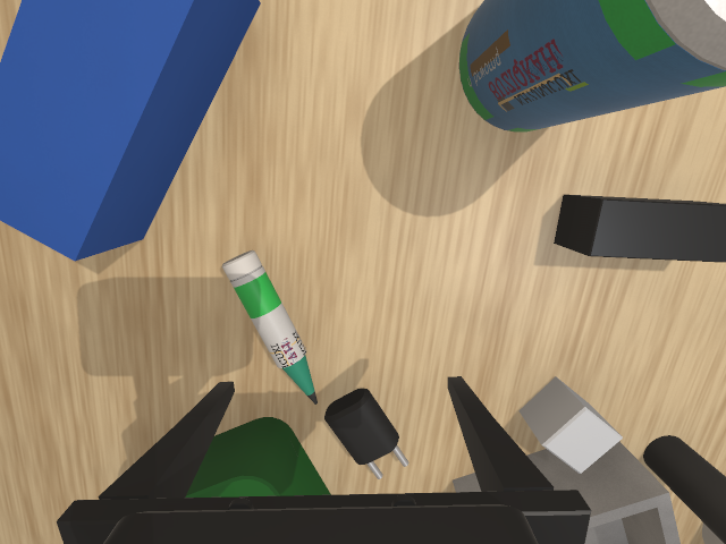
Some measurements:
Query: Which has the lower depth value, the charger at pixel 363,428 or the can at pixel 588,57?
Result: the can
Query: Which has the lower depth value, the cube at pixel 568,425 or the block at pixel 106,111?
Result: the block
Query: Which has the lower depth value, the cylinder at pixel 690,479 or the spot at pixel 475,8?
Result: the spot at pixel 475,8
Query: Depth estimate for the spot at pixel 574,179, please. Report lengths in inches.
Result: 7.6 inches
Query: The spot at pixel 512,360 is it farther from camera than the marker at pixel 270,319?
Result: yes
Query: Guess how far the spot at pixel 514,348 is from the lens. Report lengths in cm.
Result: 22.0 centimeters
